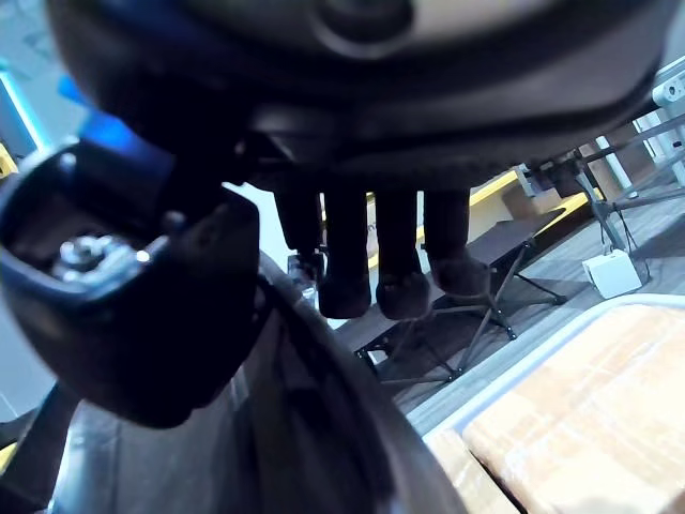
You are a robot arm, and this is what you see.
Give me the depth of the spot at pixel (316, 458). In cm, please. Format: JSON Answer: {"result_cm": 6.8}
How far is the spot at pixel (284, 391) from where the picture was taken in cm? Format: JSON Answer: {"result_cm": 7.7}
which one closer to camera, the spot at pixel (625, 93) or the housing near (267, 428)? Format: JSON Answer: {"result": "spot at pixel (625, 93)"}
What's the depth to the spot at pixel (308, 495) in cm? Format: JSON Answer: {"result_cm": 6.7}
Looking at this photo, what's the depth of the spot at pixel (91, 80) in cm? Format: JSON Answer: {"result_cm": 5.1}
